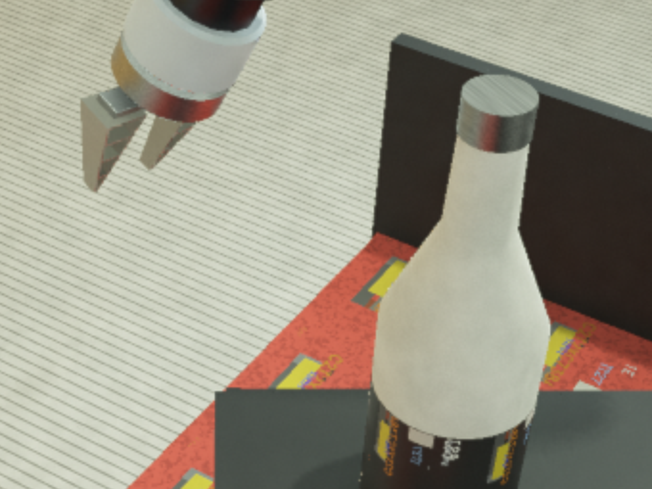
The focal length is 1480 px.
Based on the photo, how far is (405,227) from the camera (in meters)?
1.447

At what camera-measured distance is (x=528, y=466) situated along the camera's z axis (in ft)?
2.759

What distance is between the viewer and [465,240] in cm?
60.7

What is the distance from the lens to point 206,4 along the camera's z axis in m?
0.838

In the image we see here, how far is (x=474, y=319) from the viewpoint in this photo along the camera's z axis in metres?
0.615

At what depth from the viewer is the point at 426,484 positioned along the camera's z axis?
0.663 meters

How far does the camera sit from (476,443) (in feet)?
2.120
